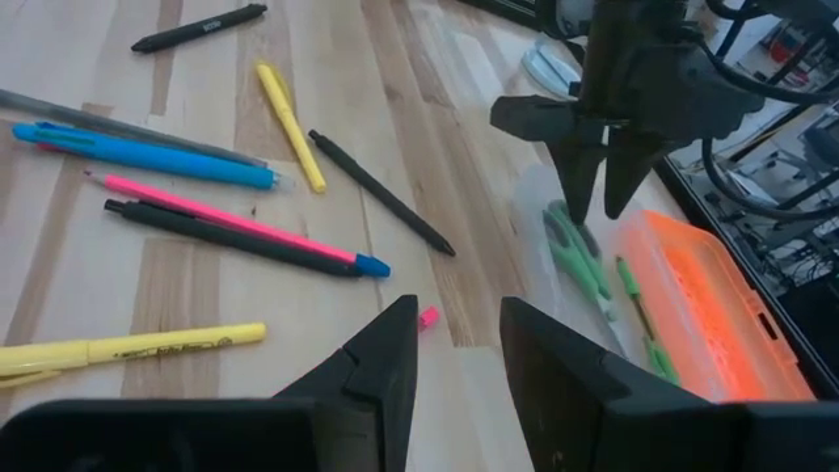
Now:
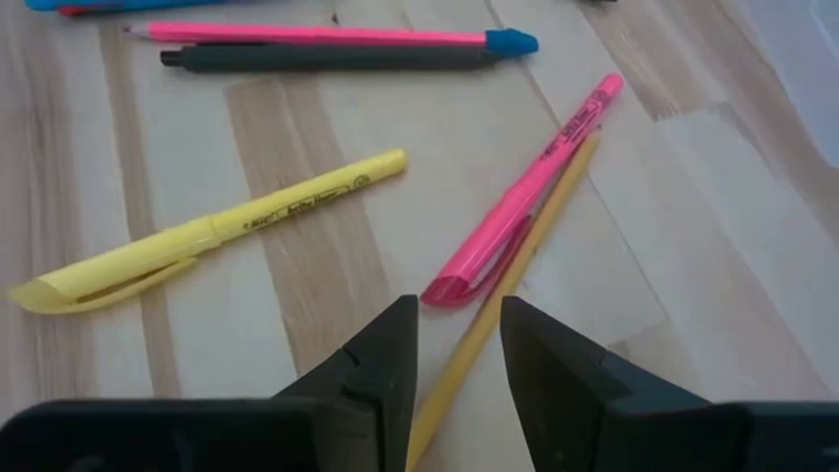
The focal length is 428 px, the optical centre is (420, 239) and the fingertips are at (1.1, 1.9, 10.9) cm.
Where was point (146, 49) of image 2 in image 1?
[96, 191]
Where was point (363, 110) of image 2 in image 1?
[249, 284]
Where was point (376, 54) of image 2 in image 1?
[272, 247]
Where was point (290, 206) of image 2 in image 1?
[160, 347]
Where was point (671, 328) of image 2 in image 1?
out of view
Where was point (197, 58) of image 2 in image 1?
[134, 212]
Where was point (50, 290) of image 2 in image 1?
out of view
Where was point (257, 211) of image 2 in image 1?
[131, 346]
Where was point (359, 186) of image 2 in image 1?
[222, 345]
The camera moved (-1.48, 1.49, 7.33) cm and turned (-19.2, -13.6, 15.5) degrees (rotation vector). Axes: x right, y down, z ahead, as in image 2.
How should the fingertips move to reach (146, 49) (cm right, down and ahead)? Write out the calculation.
Same point in image 1: (96, 191)
Lens distortion: small
With the camera's turn undone = (96, 191) rotated by (19.2, 13.6, -15.5) degrees = (201, 126)
Disparity in y = 126 − 49 = 77 px
Pixels from centre = 126 − 239 = -113 px
Depth = (focal length × move down − pixels from centre × move ahead) ÷ disparity = (428 × 1.49 − (-113) × 7.33) ÷ 77 = (637.72 − (-828.29)) ÷ 77 = 1466.01 ÷ 77 = 19.0 cm
Right of the camera ≈ -12.3 cm
Down from the camera ≈ -8.6 cm
Offset = (right, down, depth) − fingertips = (-12.3, -8.6, 19.0) − (1.1, 1.9, 10.9) = (-13.4, -10.5, 8.1) cm
Between the fingers? no
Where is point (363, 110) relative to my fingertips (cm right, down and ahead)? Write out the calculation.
Same point in image 1: (249, 284)
Lens distortion: small
With the camera's turn undone = (249, 284) rotated by (19.2, 13.6, -15.5) degrees = (355, 170)
Disparity in y = 170 − 110 = 60 px
Pixels from centre = 170 − 239 = -69 px
Depth = (focal length × move down − pixels from centre × move ahead) ÷ disparity = (428 × 1.49 − (-69) × 7.33) ÷ 60 = (637.72 − (-505.77)) ÷ 60 = 1143.49 ÷ 60 = 19.1 cm
Right of the camera = (x − centre x) × depth ÷ focal length = (363 − 420) × 19.1 ÷ 428 = -2.5 cm
Down from the camera = (y − centre y) × depth ÷ focal length = (110 − 239) × 19.1 ÷ 428 = -5.8 cm
Offset = (right, down, depth) − fingertips = (-2.5, -5.8, 19.1) − (1.1, 1.9, 10.9) = (-3.6, -7.7, 8.2) cm
Between the fingers? no
